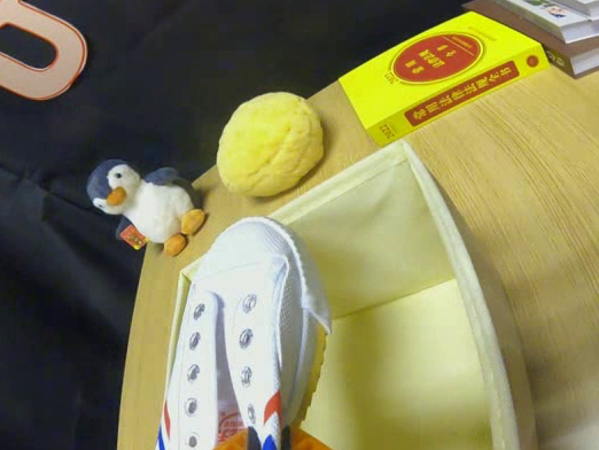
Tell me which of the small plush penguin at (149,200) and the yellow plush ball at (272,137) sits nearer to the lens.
The yellow plush ball.
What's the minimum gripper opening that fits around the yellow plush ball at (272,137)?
134 millimetres.
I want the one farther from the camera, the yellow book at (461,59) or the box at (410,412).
The yellow book.
